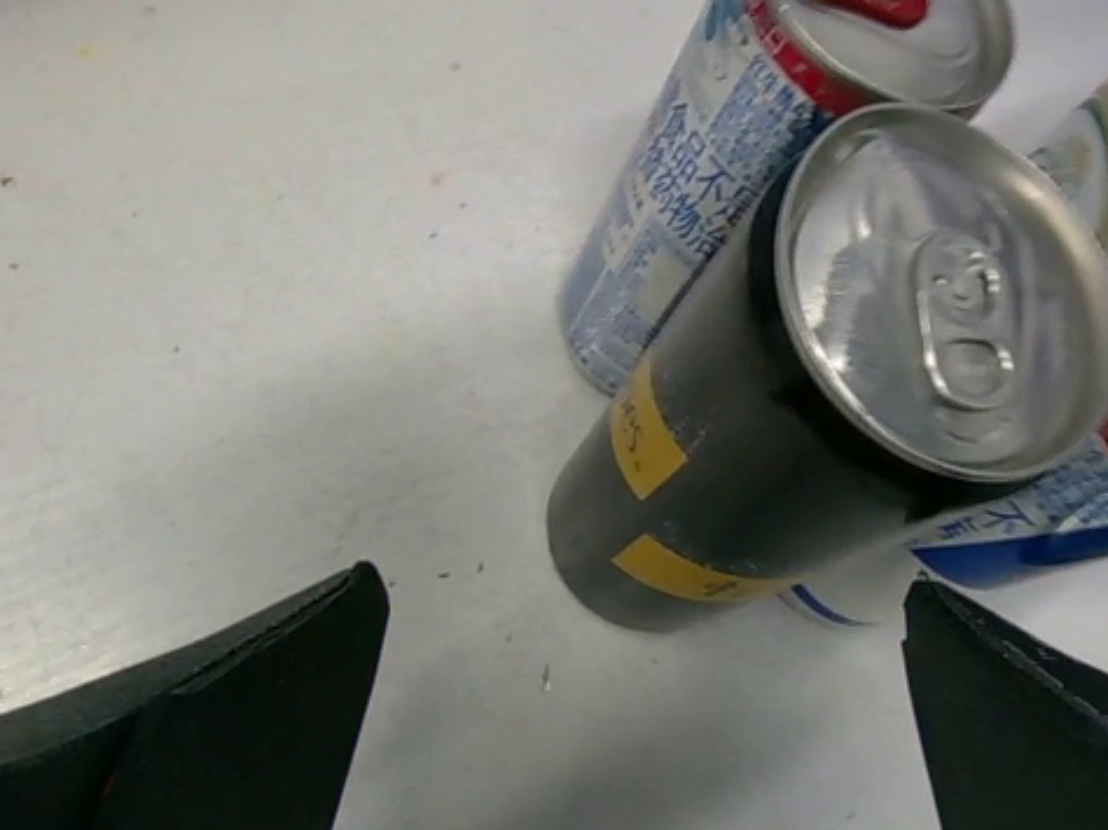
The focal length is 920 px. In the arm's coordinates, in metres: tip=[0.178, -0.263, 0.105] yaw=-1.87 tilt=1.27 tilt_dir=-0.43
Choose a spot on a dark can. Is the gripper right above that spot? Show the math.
Dark can: pixel (819, 391)
Spot straight below the gripper: (513, 679)
Gap right in the picture ≈ 0.005 m
Gap up in the picture ≈ 0.014 m
Picture right, in the arm's axes = (cos(yaw), sin(yaw)) = (cos(-1.87), sin(-1.87)) = (-0.295, -0.956)
Picture up, in the arm's axes = (-sin(yaw), cos(yaw)) = (0.956, -0.295)
Move = gap right × picture right + gap up × picture up = 0.005 × (-0.295, -0.956) + 0.014 × (0.956, -0.295) = (0.012, -0.009) m
Target = tip + move = (0.178, -0.263) + (0.012, -0.009) = (0.190, -0.272) m
Length of the move = √(0.012² + (-0.009)²) = 0.015 m
Lined up (within 0.02 m)? 0.015 < 0.02, so yes
